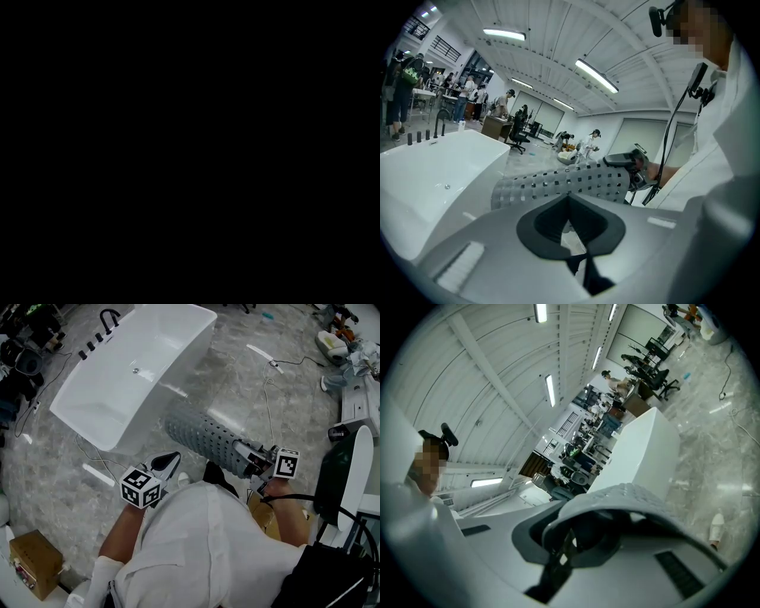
[INFO] camera-to-spot at (578, 375) distance: 11.0 feet.
[INFO] camera-to-spot at (539, 456) distance: 13.5 feet.
[INFO] camera-to-spot at (521, 407) distance: 6.6 feet.
[INFO] camera-to-spot at (575, 410) distance: 15.3 feet.
[INFO] camera-to-spot at (504, 500) distance: 10.5 feet.
